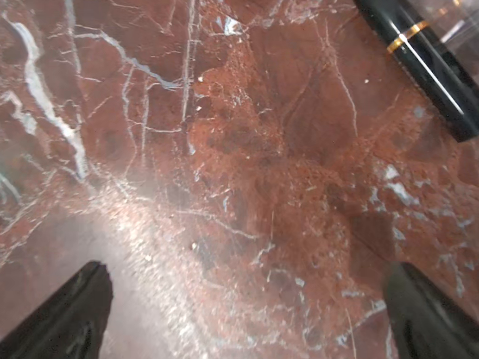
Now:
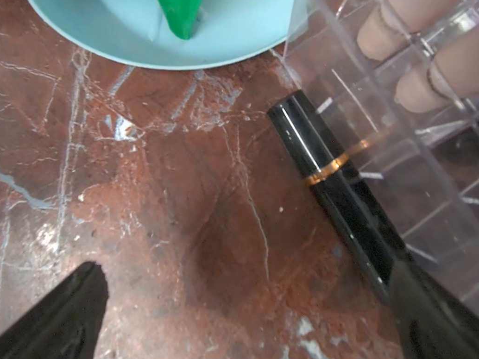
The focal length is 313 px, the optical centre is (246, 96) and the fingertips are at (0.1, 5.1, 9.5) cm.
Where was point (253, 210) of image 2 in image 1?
[341, 83]
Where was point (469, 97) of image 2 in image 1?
out of view
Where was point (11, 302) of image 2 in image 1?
[152, 155]
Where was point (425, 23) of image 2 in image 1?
out of view
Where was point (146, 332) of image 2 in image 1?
[256, 176]
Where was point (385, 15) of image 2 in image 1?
out of view
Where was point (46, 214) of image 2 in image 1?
[174, 92]
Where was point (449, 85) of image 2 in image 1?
out of view
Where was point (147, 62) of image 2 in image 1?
out of view
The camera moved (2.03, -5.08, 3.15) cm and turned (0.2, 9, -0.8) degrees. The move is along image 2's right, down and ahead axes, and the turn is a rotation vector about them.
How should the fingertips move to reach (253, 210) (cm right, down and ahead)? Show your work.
Match in image 1: (341, 83)
Lens distortion: small
Without the rotation = (341, 83) rotated by (-0.2, -9, 0.8) degrees = (289, 85)
Parallax in y = 85 - 210 = -125 px
Pixels from centre = 85 - 96 = -11 px
Depth = (focal length * move down - pixels from centre * move ahead) / parallax = (313 * (-5.08) - (-11) * 3.15) / (-125) = (-1590.04 - (-34.65)) / (-125) = -1555.39 / (-125) = 12.4 cm
Right of the camera ~ 0.3 cm
Down from the camera ~ 4.3 cm
Offset = (right, down, depth) - fingertips = (0.3, 4.3, 12.4) - (0.1, 5.1, 9.5) = (0.2, -0.8, 2.9) cm
Between the fingers? no
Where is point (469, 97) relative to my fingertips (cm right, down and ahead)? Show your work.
Match in image 1: out of view, so can't triangulate
Depth by eye ~ 10.3 cm
Right of the camera = (x - centre x) * depth / focal length = (469 - 246) * 10.3 / 313 = 7.3 cm
Down from the camera = (y - centre y) * depth / focal length = (97 - 96) * 10.3 / 313 = 0.0 cm
Offset = (right, down, depth) - fingertips = (7.3, 0.0, 10.3) - (0.1, 5.1, 9.5) = (7.2, -5.1, 0.8) cm
Between the fingers? no
